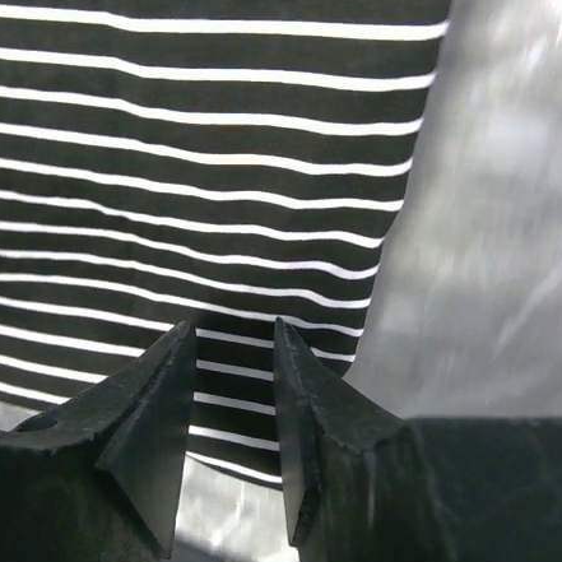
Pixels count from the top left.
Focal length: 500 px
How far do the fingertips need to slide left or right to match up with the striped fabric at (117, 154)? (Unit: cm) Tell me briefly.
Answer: 3.4 centimetres left.
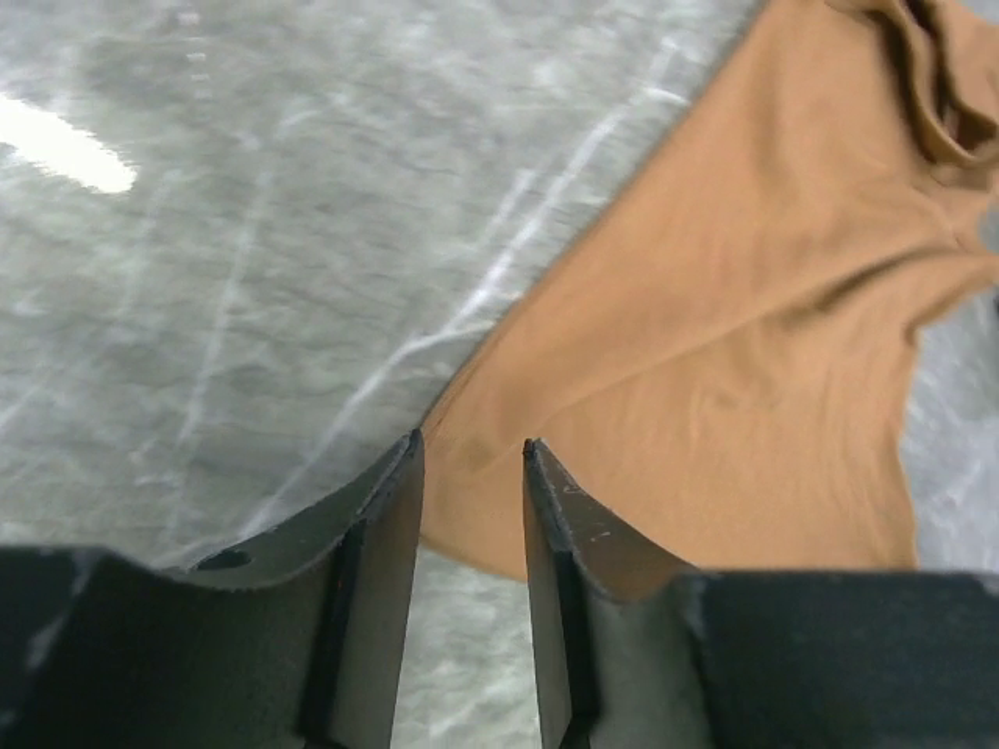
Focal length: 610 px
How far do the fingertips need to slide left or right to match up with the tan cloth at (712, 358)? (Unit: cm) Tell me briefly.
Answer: 10.5 centimetres right.
